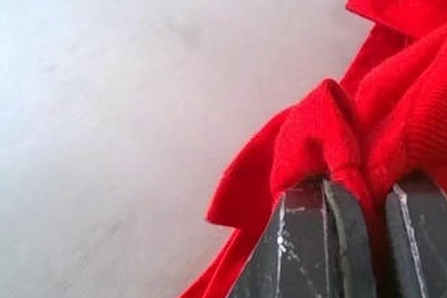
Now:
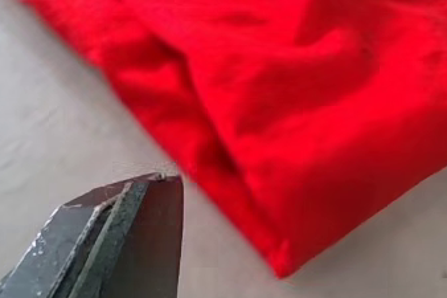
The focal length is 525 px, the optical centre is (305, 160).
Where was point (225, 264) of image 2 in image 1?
out of view
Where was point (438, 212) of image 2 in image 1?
out of view
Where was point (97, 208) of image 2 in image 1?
on the gripper
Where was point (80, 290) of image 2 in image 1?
on the gripper
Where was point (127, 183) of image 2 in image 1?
on the gripper
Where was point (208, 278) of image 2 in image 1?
out of view
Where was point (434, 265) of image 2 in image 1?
out of view
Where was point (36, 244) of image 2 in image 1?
on the gripper
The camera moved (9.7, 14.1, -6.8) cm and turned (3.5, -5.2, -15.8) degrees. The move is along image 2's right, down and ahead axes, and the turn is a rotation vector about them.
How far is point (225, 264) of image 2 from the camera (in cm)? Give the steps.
Same point in image 1: out of view, so can't triangulate
Depth ~ 13.2 cm
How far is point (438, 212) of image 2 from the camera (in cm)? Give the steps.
Same point in image 1: out of view, so can't triangulate
Depth ~ 15.7 cm
